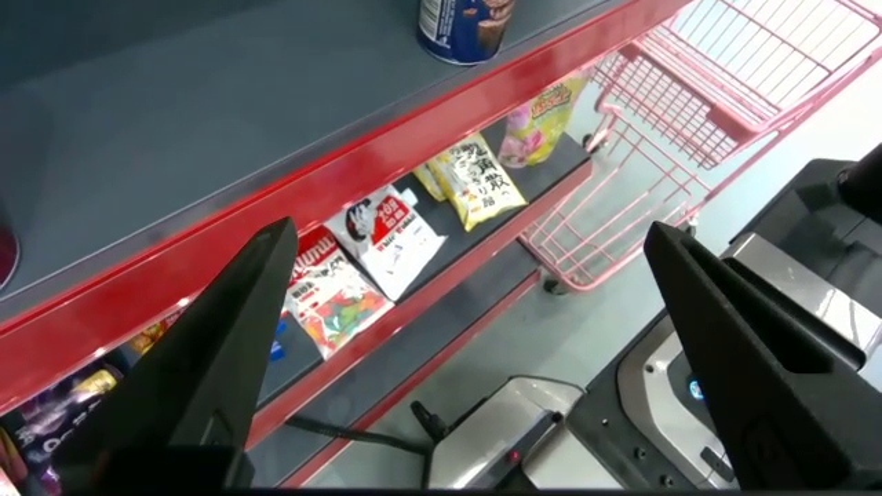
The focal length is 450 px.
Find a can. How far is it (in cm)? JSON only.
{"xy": [460, 29], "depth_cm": 31.1}
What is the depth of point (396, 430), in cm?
108.4
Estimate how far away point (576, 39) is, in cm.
37.8
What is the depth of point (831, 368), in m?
0.080
